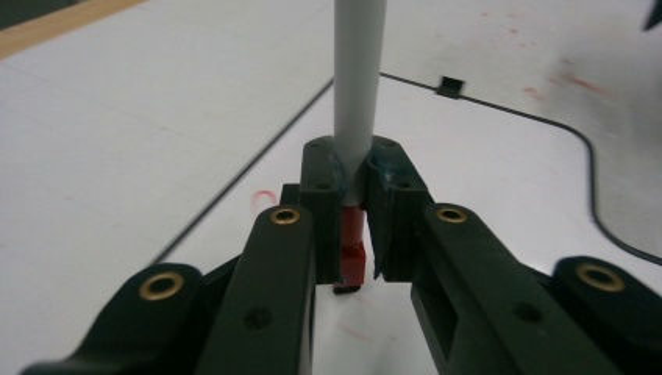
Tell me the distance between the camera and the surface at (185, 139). ~0.189 metres.
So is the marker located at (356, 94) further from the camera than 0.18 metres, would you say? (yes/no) No.
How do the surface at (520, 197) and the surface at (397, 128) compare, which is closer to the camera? The surface at (520, 197).
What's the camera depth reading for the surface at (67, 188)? ~0.162 metres.
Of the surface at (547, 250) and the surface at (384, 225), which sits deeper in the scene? The surface at (547, 250).
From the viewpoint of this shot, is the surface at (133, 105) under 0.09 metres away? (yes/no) No.
